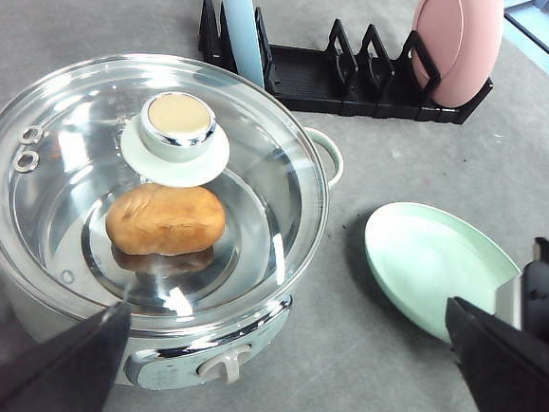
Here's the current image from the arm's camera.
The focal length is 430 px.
* **the surface at [174, 236] range from camera:** 0.352 m
* **the surface at [185, 349] range from camera:** 0.273 m
* **the surface at [237, 241] range from camera:** 0.423 m
* **the surface at [197, 144] range from camera:** 0.275 m
* **the surface at [342, 337] range from camera:** 0.429 m
